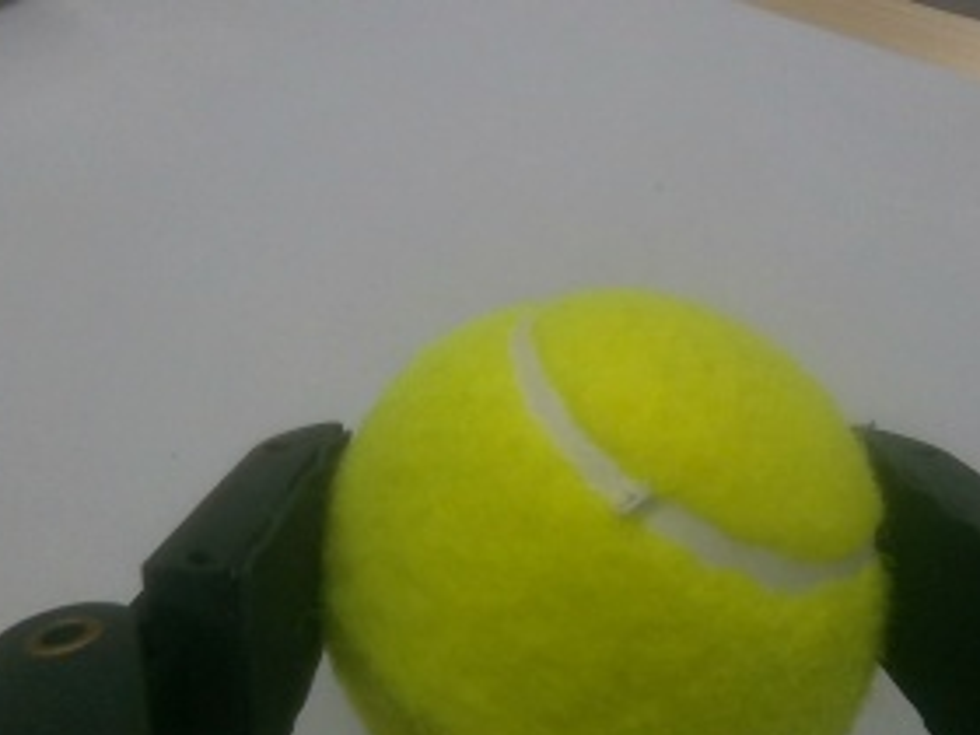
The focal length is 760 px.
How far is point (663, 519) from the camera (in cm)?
7.1
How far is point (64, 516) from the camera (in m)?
0.165
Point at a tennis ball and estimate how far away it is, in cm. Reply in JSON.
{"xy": [607, 582], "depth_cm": 7.0}
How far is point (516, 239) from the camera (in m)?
0.220
